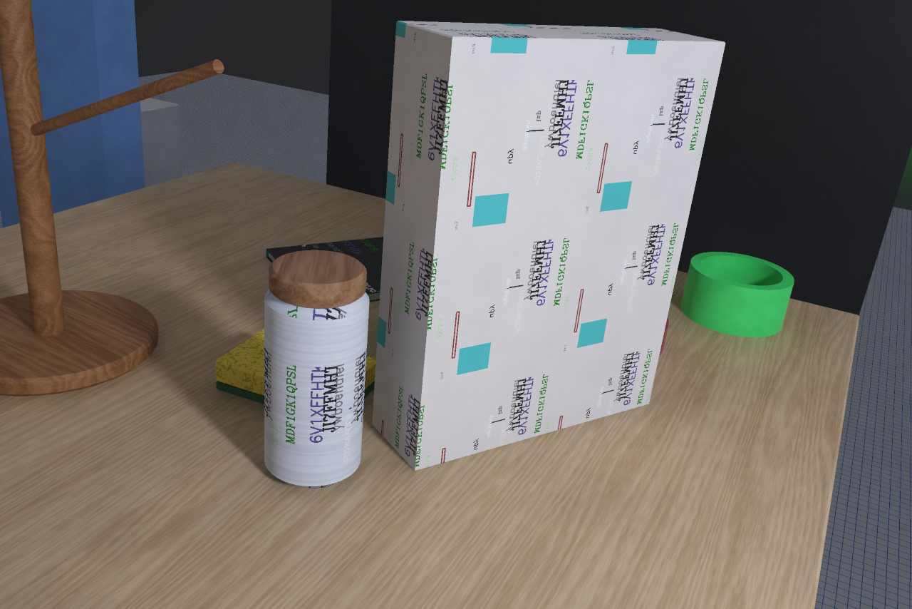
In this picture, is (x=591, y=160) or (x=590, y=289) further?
(x=590, y=289)

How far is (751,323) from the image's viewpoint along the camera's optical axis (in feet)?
2.581

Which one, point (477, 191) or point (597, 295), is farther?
point (597, 295)

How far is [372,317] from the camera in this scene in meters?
0.756

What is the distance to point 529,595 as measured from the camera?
0.458m

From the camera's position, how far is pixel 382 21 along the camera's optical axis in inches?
49.74

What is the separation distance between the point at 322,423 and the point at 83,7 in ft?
5.558

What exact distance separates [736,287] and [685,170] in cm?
23.6

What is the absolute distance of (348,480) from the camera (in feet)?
1.758

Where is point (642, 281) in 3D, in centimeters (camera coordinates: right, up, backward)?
(13.1, 1.6, -59.8)

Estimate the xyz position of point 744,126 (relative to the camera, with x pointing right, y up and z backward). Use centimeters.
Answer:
(36.7, 22.6, -108.4)

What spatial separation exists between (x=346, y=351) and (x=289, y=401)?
4.5 cm

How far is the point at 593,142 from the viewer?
522 millimetres

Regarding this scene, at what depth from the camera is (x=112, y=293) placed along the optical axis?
75.3 centimetres

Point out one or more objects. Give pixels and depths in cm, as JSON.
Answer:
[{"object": "jar", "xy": [315, 366], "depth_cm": 48.4}]

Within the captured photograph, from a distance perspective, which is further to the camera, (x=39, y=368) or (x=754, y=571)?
(x=39, y=368)

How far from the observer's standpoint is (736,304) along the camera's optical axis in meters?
0.782

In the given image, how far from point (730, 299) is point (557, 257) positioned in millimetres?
304
